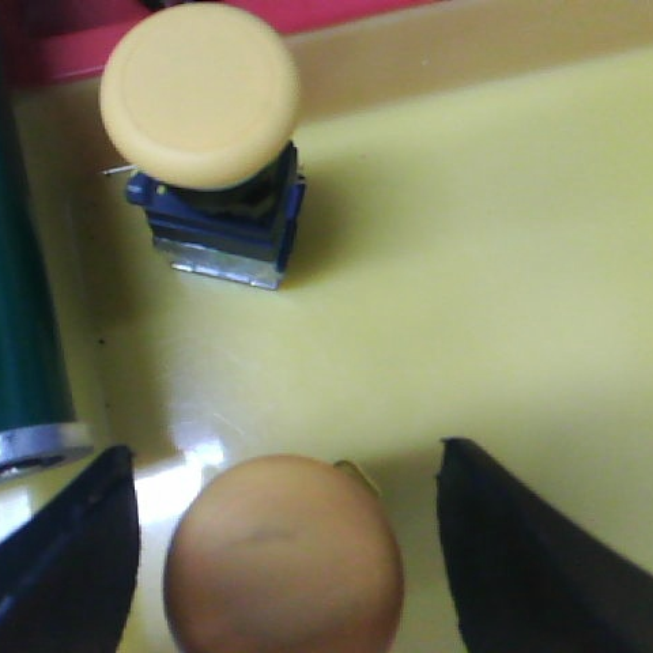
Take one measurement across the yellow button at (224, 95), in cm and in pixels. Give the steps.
True size: about 3.8 cm
Opposite edges: (101, 95), (298, 95)
Apparent size = 298 - 101 = 197 px
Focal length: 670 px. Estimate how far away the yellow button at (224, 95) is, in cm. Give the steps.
Depth = focal length * true size / apparent size = 670 * 3.8 / 197 = 12.9 cm
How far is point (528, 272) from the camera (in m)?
0.20
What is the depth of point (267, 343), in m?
0.19
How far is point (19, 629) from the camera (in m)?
0.07
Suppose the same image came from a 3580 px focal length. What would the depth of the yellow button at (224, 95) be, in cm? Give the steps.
Depth = focal length * true size / apparent size = 3580 * 3.8 / 197 = 69.1 cm
